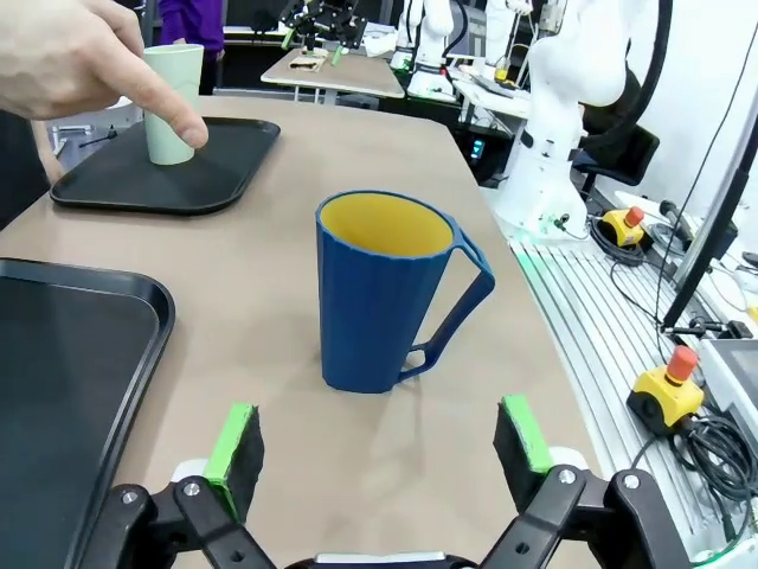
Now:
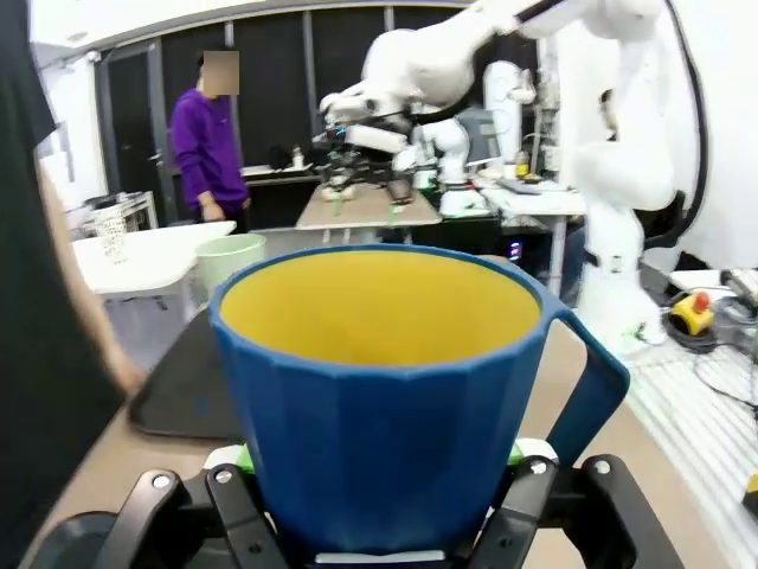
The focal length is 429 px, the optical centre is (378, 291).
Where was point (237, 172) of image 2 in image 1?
[217, 25]
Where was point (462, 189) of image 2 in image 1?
[433, 72]
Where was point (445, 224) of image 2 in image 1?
[409, 101]
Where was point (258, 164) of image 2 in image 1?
[240, 24]
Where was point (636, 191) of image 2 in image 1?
[582, 84]
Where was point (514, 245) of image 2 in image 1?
[477, 144]
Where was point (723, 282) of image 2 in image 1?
[662, 212]
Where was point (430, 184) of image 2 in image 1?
[405, 65]
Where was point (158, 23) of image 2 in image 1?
out of view
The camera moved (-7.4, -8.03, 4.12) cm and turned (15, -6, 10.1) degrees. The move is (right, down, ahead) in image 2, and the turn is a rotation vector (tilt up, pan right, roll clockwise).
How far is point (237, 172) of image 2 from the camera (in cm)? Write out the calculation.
Same point in image 1: (217, 25)
Lens distortion: too large to triangulate
Depth by eye ≈ 217.0 cm
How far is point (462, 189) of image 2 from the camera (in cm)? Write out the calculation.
Same point in image 1: (433, 72)
Lens distortion: too large to triangulate
Depth by eye ≈ 180.9 cm
